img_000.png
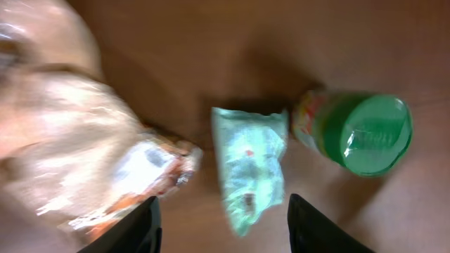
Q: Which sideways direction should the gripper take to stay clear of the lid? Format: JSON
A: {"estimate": "left"}
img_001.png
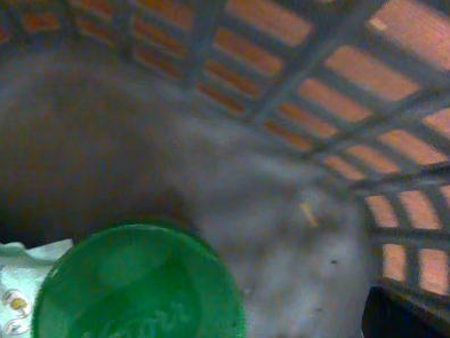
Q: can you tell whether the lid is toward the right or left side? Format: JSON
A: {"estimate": "left"}
